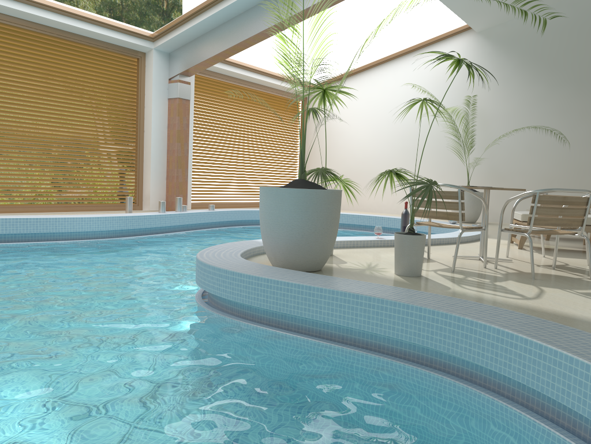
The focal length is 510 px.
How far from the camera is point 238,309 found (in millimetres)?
3585

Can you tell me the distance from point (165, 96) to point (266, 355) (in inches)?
320

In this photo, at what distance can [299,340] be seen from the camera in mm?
3086

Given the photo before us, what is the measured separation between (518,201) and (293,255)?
9.27ft

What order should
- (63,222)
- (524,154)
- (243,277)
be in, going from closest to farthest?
(243,277) → (63,222) → (524,154)

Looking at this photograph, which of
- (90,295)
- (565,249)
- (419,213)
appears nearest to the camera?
(90,295)

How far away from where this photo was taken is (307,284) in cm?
311

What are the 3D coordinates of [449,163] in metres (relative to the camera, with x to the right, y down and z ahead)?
(3.55, -1.35, 11.76)

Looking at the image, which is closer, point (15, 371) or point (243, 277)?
point (15, 371)

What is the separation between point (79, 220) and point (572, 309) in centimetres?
616

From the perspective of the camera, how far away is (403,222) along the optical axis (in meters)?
6.09

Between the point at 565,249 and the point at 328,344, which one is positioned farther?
the point at 565,249

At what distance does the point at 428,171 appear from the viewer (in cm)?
1207

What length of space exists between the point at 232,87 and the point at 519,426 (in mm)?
11018

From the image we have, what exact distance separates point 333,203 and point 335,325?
1.09m

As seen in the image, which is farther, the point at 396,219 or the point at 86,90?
the point at 396,219

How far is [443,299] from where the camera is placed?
284cm

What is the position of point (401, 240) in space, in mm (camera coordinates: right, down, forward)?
(820, 145, 3960)

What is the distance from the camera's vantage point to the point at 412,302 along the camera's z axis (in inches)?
108

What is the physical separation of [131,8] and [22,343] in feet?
62.9

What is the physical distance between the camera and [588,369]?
1891 mm

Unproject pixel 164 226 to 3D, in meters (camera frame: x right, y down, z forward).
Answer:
(-2.13, 0.07, 8.36)

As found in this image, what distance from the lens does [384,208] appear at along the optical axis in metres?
12.8
